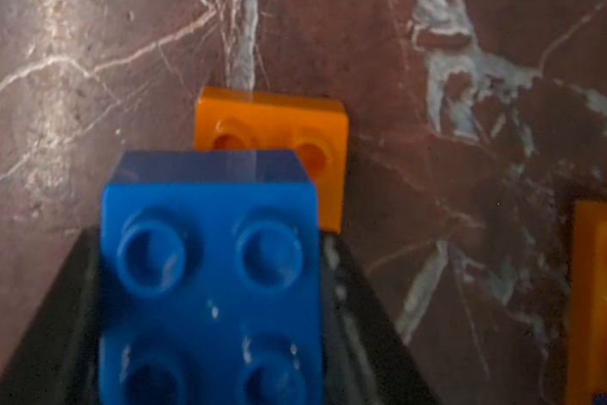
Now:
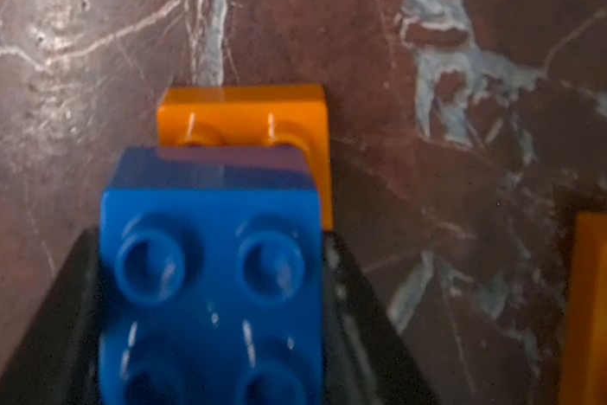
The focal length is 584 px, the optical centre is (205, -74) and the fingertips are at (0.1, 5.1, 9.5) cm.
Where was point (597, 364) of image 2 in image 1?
[598, 336]
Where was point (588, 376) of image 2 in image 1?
[591, 348]
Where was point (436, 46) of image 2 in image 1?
[443, 49]
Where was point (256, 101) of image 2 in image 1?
[281, 104]
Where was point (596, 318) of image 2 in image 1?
[596, 293]
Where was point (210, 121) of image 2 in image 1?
[242, 120]
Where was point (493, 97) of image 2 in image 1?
[495, 95]
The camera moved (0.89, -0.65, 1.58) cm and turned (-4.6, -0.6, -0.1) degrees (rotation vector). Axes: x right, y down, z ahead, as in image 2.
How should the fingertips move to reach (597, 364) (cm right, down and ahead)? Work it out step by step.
In image 1: (598, 336)
Lens distortion: small
Corrected for the turn = (598, 336) rotated by (4.6, 0.6, 0.1) degrees = (586, 273)
Disparity in y = 273 - 364 = -91 px
Pixels from centre = 273 - (-74) = 347 px
Depth = (focal length × move down - pixels from centre × move ahead) / disparity = (584 × (-0.65) - 347 × 1.58) / (-91) = (-379.6 - 548.26) / (-91) = -927.86 / (-91) = 10.2 cm
Right of the camera ≈ 6.9 cm
Down from the camera ≈ 7.2 cm
From the fingertips = (right, down, depth) - fingertips = (6.9, 7.2, 10.2) - (0.1, 5.1, 9.5) = (6.8, 2.1, 0.7) cm
Between the fingers? no
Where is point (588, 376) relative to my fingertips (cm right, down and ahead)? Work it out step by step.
In image 1: (591, 348)
Lens distortion: small
Corrected for the turn = (591, 348) rotated by (4.6, 0.6, 0.1) degrees = (579, 284)
Disparity in y = 284 - 376 = -92 px
Pixels from centre = 284 - (-74) = 358 px
Depth = (focal length × move down - pixels from centre × move ahead) / disparity = (584 × (-0.65) - 358 × 1.58) / (-92) = (-379.6 - 565.64) / (-92) = -945.24 / (-92) = 10.3 cm
Right of the camera ≈ 6.8 cm
Down from the camera ≈ 7.4 cm
From the fingertips = (right, down, depth) - fingertips = (6.8, 7.4, 10.3) - (0.1, 5.1, 9.5) = (6.7, 2.3, 0.8) cm
Between the fingers? no
